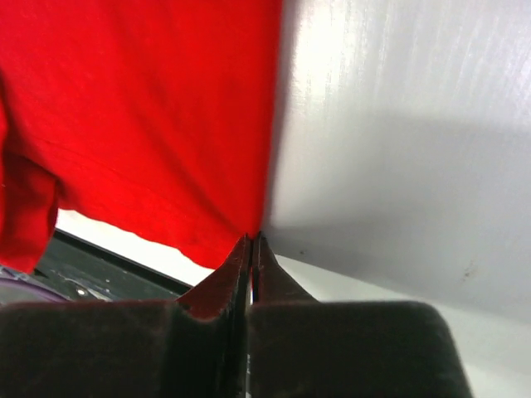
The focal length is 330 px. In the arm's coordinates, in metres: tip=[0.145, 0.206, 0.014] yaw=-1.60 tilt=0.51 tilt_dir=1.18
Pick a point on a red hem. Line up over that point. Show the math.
Red hem: at (184, 242)
Going straight down, the gripper lands at: (254, 243)
Offset right in the picture ≈ -0.041 m
Offset up in the picture ≈ -0.016 m
Picture right, in the arm's axes = (cos(yaw), sin(yaw)) = (cos(-1.60), sin(-1.60)) = (-0.029, -1.000)
Picture up, in the arm's axes = (-sin(yaw), cos(yaw)) = (1.000, -0.029)
Move = offset right × picture right + offset up × picture up = -0.041 × (-0.029, -1.000) + (-0.016) × (1.000, -0.029) = (-0.015, 0.041) m
Goal = tip + move = (0.145, 0.206) + (-0.015, 0.041) = (0.130, 0.247) m
Distance to move = √((-0.015)² + 0.041²) = 0.044 m
Lined up already (within 0.02 m)? 0.044 ≥ 0.02, so no
